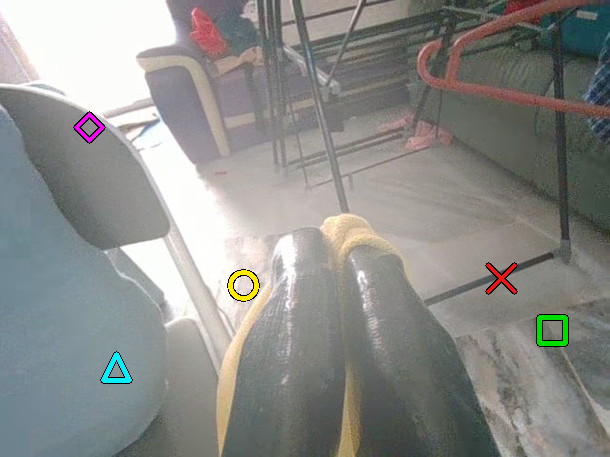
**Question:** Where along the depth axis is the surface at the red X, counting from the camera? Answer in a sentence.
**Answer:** In camera coordinates, the surface at the red X has a depth of 39.8 in.

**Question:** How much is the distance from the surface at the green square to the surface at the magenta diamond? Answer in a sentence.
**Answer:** From the surface at the green square to the surface at the magenta diamond it is 38.5 in.

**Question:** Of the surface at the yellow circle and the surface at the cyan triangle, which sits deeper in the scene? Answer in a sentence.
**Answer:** Seen from the camera, of the surface at the yellow circle and the surface at the cyan triangle the further one is the surface at the yellow circle.

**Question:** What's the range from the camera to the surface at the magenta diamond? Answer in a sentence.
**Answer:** The depth of the surface at the magenta diamond is 15.0 in.

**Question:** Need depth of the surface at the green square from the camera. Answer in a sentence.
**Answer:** The camera sees the surface at the green square at a depth of 34.6 in.

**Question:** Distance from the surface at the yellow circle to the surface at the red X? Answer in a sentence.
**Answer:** The surface at the red X and the surface at the yellow circle are 27.6 in apart.

